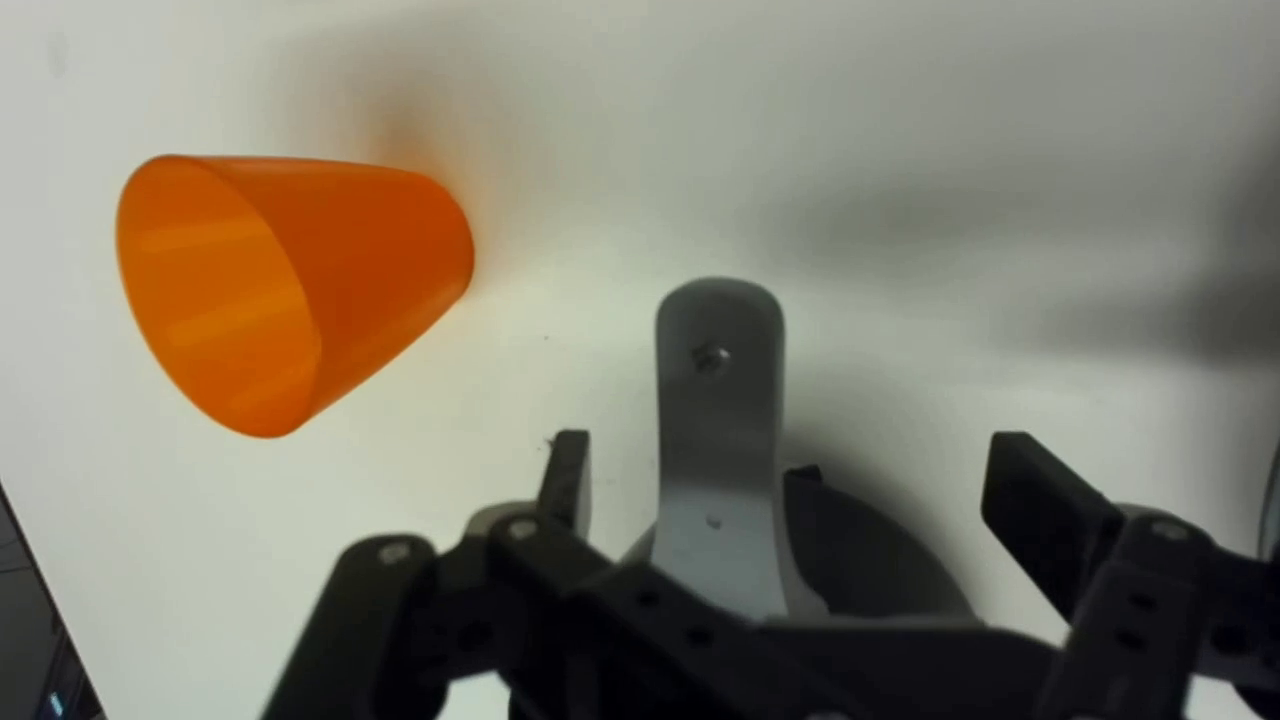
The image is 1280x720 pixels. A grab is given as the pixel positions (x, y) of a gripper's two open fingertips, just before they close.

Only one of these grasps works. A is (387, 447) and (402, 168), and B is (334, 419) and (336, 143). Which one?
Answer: B

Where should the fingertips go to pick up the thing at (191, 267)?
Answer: [[238, 126], [361, 413]]

